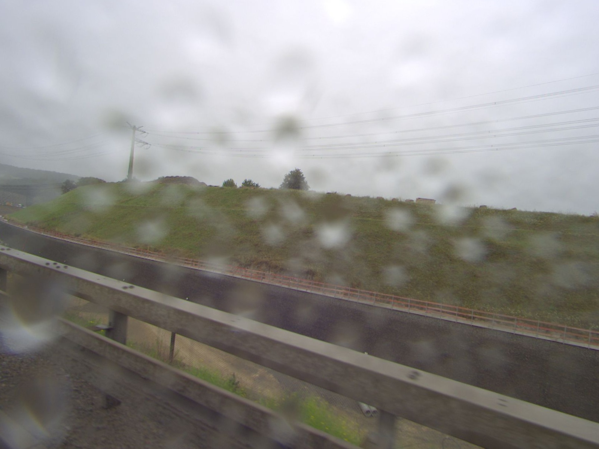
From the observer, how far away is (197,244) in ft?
219

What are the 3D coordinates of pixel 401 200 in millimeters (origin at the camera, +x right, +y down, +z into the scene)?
(17962, -4033, 65332)

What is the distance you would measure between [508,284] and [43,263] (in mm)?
44197

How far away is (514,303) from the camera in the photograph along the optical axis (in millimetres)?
37153

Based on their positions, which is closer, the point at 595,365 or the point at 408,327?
the point at 595,365

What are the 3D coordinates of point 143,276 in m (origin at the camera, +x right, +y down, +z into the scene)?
(-27.78, 8.86, 65.00)

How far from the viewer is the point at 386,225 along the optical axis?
55844 millimetres

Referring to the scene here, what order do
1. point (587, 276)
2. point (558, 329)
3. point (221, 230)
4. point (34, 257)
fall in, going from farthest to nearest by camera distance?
point (221, 230)
point (587, 276)
point (558, 329)
point (34, 257)

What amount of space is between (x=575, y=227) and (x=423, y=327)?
27.1 m

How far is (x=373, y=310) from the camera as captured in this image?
1577 inches

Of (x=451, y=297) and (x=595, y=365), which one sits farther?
(x=451, y=297)

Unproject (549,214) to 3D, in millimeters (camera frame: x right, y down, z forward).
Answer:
(34565, -1348, 51638)

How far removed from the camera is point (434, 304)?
39.3m

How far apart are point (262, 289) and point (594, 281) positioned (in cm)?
3647

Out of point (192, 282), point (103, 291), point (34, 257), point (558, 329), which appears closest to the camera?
point (34, 257)

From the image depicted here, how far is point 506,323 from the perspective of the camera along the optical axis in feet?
116

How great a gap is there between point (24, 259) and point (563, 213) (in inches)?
2422

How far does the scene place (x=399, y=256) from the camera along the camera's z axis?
1902 inches

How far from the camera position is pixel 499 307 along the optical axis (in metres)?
37.1

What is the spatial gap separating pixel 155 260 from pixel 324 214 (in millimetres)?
31104

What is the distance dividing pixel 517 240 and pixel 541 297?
10.1 m

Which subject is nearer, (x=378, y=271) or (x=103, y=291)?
(x=378, y=271)

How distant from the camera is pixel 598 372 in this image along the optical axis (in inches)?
1158
